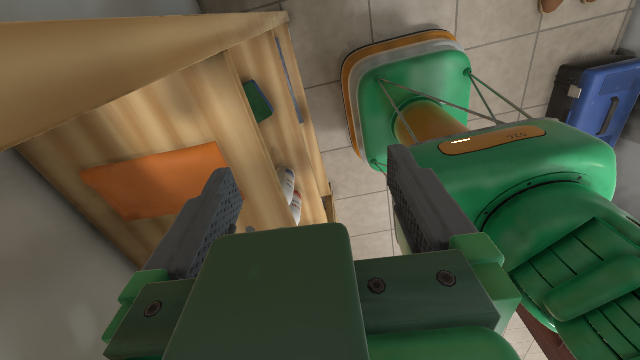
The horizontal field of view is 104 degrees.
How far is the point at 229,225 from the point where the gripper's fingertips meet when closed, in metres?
0.056

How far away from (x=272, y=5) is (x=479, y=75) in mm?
921

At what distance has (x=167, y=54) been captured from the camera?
6.62 inches

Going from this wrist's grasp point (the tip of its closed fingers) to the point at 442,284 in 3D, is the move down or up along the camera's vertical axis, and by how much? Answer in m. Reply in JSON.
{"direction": "down", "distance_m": 0.029}

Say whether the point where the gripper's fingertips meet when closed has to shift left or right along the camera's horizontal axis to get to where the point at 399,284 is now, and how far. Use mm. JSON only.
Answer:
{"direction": "right", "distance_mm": 26}

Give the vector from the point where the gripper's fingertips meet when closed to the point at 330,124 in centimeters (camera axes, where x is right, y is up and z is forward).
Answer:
(5.7, 26.7, 106.5)

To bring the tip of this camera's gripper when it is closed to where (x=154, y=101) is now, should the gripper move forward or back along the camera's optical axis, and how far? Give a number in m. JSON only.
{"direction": "forward", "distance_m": 0.139}

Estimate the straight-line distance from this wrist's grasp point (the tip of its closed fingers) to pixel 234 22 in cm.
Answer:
27.4

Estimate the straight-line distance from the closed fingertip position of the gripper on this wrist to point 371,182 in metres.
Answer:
1.299

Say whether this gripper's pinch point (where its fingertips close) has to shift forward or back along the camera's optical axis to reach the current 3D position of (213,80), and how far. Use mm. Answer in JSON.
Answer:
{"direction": "forward", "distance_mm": 127}

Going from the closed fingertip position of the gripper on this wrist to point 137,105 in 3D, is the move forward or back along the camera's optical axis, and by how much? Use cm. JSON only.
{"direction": "forward", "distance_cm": 14.1}

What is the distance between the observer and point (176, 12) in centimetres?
78.7

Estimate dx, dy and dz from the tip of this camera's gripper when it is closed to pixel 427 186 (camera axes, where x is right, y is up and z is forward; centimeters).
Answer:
(5.3, -0.6, -4.8)

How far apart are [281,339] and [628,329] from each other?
39.3 cm

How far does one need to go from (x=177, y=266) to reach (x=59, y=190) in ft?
1.397

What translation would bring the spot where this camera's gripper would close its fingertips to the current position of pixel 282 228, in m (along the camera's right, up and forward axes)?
(-0.003, -0.014, -0.101)

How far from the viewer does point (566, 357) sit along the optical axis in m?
1.261

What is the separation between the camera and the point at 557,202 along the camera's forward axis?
0.329 m

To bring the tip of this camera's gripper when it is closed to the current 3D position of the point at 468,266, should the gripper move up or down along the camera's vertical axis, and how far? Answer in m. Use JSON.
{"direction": "down", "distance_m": 0.026}

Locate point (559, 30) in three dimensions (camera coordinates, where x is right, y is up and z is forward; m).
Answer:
(0.970, 0.606, 1.017)
